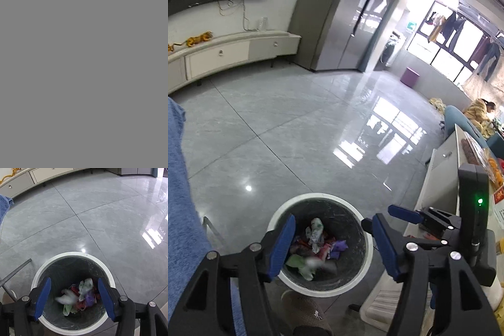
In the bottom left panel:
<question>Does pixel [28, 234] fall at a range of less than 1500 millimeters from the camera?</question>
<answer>Yes.</answer>
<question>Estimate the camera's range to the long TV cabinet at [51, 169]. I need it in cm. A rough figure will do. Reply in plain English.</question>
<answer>The range from the camera to the long TV cabinet at [51, 169] is 102 centimeters.</answer>
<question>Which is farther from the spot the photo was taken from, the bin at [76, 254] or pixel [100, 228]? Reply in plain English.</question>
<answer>Comparing how far the bin at [76, 254] and pixel [100, 228] are from the camera, the farther is pixel [100, 228].</answer>
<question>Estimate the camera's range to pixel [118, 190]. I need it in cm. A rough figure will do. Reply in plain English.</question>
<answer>Pixel [118, 190] appears at a camera distance of 97 centimeters.</answer>
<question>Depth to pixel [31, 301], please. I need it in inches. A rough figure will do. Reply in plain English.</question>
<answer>Looking through the camera, pixel [31, 301] is about 3 inches away.</answer>
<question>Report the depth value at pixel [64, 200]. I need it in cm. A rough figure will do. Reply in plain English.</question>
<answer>Pixel [64, 200] has a depth from the camera of 96 centimeters.</answer>
